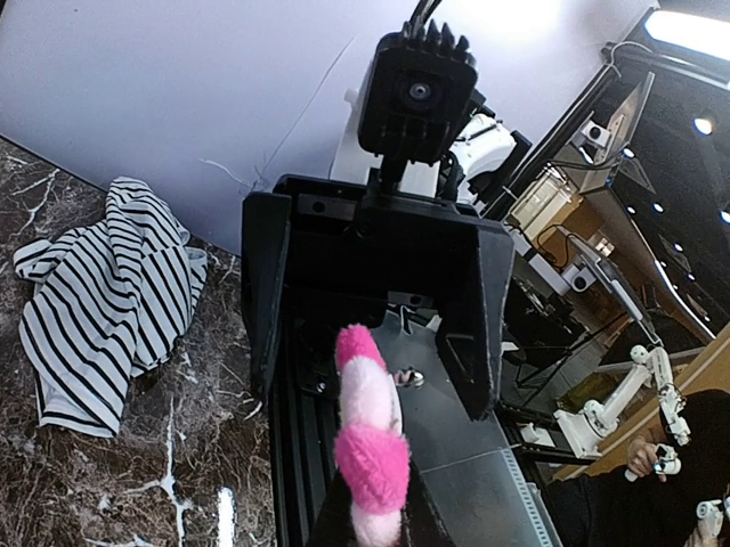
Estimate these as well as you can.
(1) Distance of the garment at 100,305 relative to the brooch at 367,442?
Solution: Approximately 0.402 metres.
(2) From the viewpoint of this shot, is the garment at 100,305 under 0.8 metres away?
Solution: Yes.
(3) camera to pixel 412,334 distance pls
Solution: Approximately 0.841 metres.
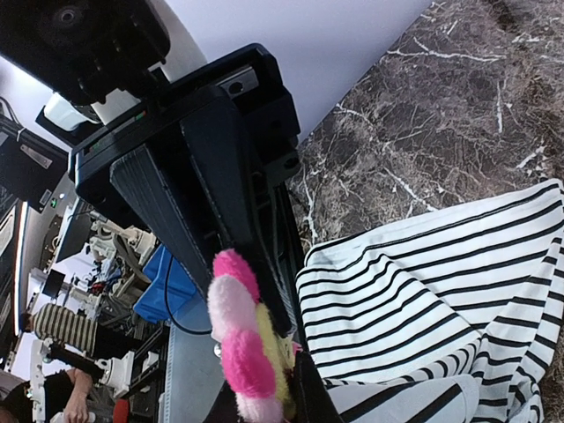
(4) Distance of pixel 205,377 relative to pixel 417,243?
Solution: Approximately 0.465 metres.
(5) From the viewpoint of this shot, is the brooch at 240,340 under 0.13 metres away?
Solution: Yes.
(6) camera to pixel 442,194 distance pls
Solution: Approximately 0.308 metres.
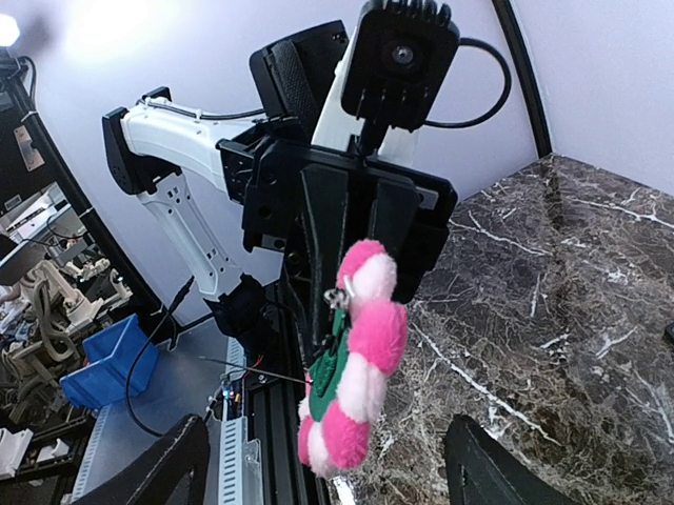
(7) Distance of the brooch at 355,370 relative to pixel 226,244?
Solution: Approximately 0.694 metres.
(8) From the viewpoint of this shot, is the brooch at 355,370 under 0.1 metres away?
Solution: Yes.
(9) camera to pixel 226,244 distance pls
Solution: Approximately 0.738 metres.
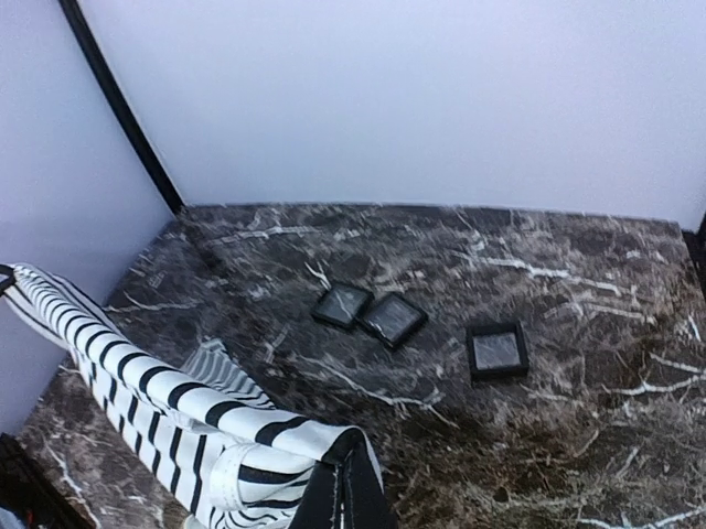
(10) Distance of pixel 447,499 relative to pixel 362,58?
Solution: Approximately 0.592 metres.
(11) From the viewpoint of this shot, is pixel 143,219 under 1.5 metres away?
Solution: Yes.
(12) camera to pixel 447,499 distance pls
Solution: Approximately 0.325 metres.
